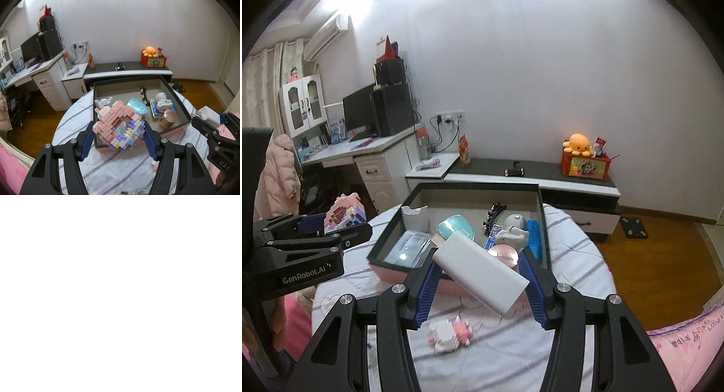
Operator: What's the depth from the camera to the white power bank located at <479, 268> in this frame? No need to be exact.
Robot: The white power bank located at <479, 268> is at a depth of 3 inches.
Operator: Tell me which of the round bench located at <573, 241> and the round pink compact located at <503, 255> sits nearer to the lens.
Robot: Looking at the round bench located at <573, 241> and the round pink compact located at <503, 255>, what sits nearer the lens is the round pink compact.
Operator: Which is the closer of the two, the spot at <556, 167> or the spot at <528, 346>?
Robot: Of the spot at <556, 167> and the spot at <528, 346>, the shallower in depth is the spot at <528, 346>.
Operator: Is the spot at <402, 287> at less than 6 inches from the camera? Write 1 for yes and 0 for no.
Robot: 1
